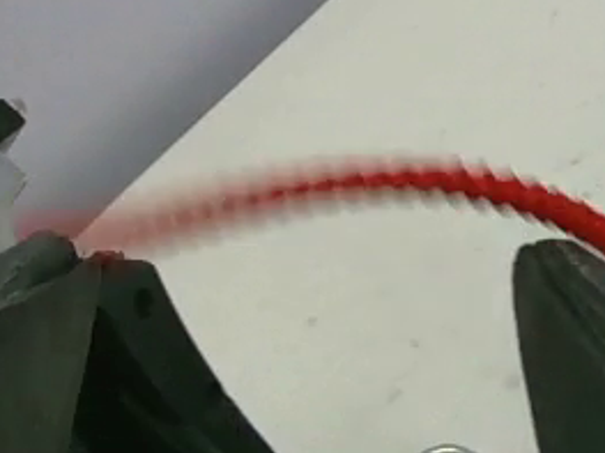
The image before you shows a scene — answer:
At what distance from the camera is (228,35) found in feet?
2.663

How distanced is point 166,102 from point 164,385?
575 millimetres

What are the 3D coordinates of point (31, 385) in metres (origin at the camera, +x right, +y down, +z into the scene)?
(-0.035, 0.020, 0.133)

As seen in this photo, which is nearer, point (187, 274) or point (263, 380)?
point (263, 380)

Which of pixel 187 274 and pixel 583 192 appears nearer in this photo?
pixel 583 192

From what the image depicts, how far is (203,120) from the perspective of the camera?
77.5cm

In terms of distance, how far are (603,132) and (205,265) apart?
0.891 ft

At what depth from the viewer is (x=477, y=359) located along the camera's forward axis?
540mm

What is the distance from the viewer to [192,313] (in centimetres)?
65.5

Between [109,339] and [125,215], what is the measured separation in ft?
1.664

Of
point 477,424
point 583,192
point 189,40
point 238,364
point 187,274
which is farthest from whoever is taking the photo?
point 189,40

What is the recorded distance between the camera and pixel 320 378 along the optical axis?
57.9 cm

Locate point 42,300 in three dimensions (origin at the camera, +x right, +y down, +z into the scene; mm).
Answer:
(-35, 10, 137)

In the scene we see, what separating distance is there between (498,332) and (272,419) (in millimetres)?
136

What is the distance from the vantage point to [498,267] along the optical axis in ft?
1.866

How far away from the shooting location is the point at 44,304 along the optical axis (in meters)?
0.139

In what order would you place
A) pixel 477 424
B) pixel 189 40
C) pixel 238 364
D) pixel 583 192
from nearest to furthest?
pixel 477 424 → pixel 583 192 → pixel 238 364 → pixel 189 40

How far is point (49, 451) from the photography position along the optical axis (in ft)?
0.476

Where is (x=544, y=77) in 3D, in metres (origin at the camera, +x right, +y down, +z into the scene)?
(0.157, -0.098, 0.641)

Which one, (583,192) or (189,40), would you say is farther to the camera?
(189,40)

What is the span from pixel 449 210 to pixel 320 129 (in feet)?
0.451

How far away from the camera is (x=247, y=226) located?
2.241 ft

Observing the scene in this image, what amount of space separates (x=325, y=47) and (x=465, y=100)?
14.9cm
